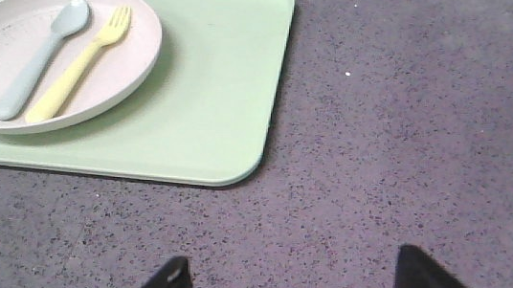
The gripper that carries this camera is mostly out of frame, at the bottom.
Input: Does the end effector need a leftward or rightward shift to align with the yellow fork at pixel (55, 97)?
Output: left
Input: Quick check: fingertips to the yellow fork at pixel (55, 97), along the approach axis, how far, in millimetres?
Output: around 301mm
